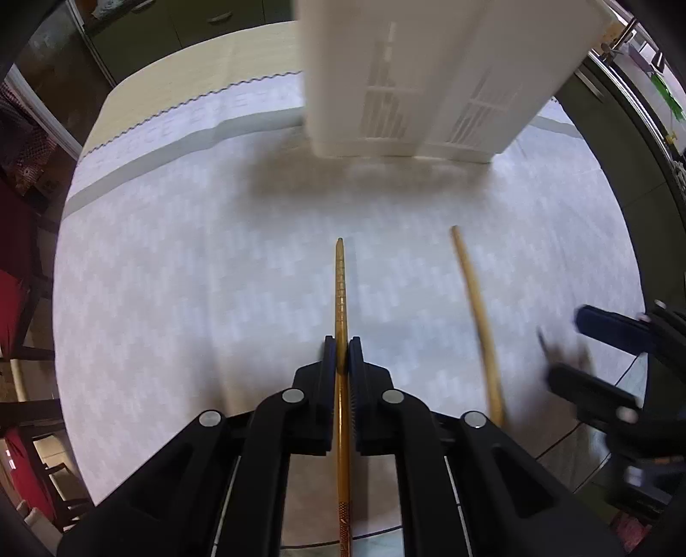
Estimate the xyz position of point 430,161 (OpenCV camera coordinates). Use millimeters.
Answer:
(60, -80, 156)

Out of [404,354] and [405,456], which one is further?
[404,354]

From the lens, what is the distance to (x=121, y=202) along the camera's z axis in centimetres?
14.1

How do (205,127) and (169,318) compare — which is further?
(205,127)

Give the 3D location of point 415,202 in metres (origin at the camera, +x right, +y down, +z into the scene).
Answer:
(0.045, -0.047, 0.149)

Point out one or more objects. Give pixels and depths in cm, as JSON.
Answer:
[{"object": "tablecloth", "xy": [193, 266], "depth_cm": 13.4}, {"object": "slotted holder", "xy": [412, 77], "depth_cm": 8.9}]

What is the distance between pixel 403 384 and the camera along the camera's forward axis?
0.127 metres

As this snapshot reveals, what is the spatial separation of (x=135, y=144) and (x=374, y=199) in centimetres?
21.2

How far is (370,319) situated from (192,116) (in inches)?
8.21

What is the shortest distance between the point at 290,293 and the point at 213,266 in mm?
47

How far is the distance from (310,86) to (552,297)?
0.198 meters

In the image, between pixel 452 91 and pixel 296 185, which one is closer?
pixel 452 91

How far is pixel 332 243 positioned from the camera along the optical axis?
0.141 metres

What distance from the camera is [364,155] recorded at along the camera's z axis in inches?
5.96

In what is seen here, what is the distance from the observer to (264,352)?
12.7cm

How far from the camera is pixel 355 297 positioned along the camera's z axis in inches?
5.34

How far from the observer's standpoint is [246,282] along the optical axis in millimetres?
134

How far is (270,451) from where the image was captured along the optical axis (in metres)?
0.057
